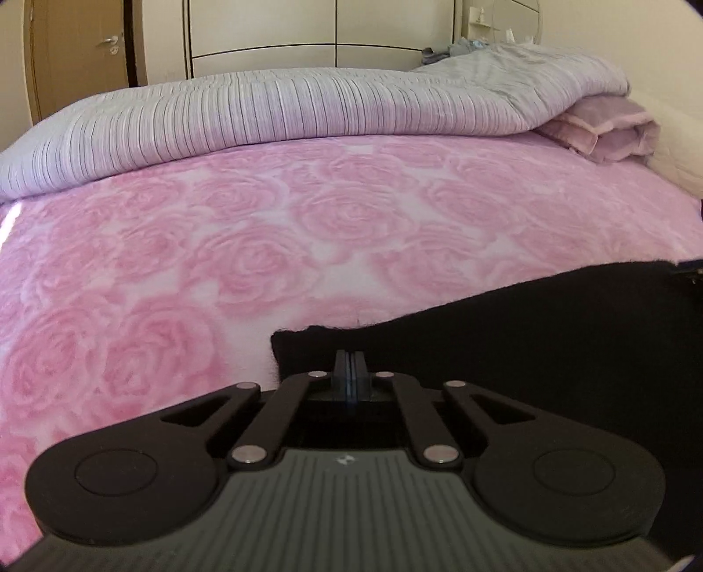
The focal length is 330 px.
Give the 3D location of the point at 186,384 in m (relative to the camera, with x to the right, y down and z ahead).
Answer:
(-0.094, 0.062, 0.173)

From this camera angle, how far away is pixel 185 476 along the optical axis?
4.9 centimetres

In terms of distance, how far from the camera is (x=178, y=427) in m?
0.065

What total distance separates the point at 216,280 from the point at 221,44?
1.917 meters

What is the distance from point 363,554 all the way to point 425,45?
2445mm

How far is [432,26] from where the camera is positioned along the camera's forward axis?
1678 millimetres

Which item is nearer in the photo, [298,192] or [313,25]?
[298,192]

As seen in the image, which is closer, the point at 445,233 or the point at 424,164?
the point at 445,233

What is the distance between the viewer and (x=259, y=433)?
0.067 meters

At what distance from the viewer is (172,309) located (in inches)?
8.89

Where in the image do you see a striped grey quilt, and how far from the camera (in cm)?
(308,106), 52.9 cm

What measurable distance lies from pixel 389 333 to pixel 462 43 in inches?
74.98

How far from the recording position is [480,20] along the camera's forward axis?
147.4cm

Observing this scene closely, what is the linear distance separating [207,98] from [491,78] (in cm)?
75.3

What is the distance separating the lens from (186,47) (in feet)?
4.503

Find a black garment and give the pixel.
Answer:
[549, 335]

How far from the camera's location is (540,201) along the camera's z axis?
1.352 feet

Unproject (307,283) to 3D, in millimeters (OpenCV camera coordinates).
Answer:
(-29, 1, 255)

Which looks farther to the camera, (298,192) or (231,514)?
(298,192)
